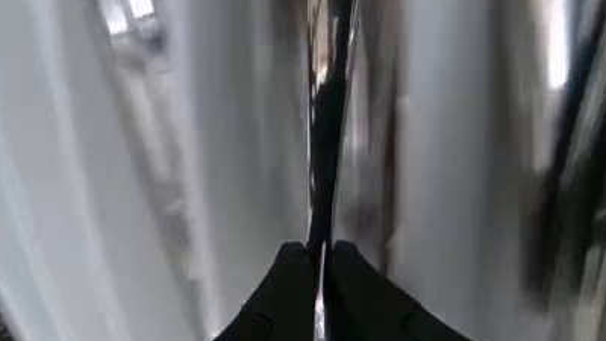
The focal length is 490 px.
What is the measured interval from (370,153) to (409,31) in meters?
0.030

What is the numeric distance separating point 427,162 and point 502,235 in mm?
24

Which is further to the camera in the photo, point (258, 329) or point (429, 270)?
point (429, 270)

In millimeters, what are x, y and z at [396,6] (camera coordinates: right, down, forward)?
(19, -34, 103)

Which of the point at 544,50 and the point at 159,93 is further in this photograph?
the point at 159,93

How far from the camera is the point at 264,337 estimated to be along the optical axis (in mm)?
62

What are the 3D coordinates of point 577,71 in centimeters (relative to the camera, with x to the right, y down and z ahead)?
(5.0, -1.8, 9.2)

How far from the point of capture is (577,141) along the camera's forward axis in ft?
0.322

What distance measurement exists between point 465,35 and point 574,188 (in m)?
0.039

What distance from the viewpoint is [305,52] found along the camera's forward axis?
11.9cm

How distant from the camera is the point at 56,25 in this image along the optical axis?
0.556 feet

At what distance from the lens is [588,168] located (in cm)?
10.0

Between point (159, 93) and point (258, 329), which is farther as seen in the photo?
point (159, 93)

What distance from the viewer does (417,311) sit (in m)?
0.070

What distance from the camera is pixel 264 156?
0.460 ft

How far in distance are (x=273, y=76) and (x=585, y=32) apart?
69 millimetres

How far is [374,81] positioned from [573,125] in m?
0.041

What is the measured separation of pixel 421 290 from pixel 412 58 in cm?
6.0

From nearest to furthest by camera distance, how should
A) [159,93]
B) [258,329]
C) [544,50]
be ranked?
[258,329] → [544,50] → [159,93]

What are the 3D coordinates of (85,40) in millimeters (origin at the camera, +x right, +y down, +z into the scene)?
(-74, -44, 164)

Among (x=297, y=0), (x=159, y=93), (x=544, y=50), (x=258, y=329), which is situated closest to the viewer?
(x=258, y=329)

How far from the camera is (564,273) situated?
11.2 cm

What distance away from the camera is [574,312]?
114 millimetres
